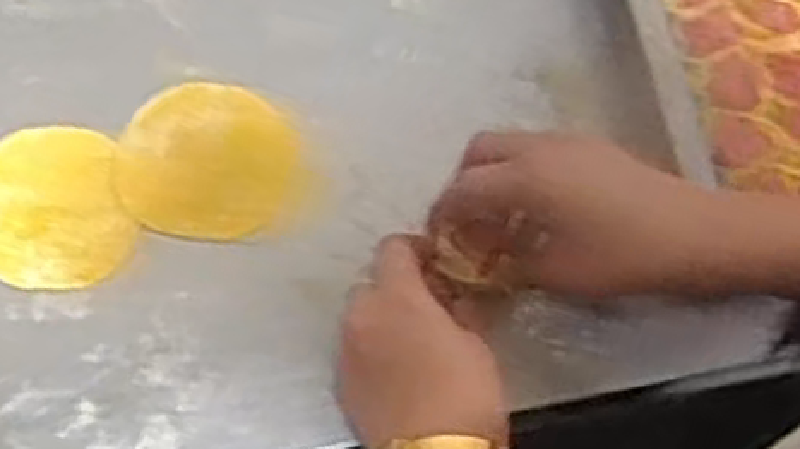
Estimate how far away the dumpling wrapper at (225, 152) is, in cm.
62.0
